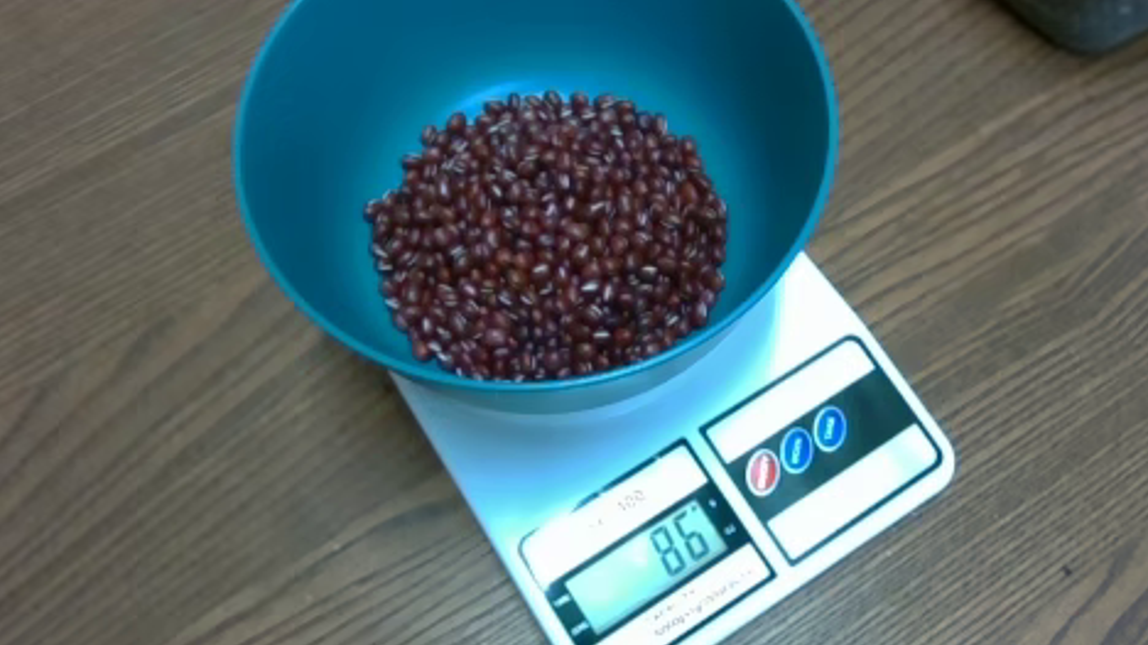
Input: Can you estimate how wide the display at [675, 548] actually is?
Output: I'd say 21 millimetres.
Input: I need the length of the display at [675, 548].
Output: 53 millimetres end to end.
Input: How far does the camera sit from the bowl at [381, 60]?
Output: 265 millimetres, roughly.
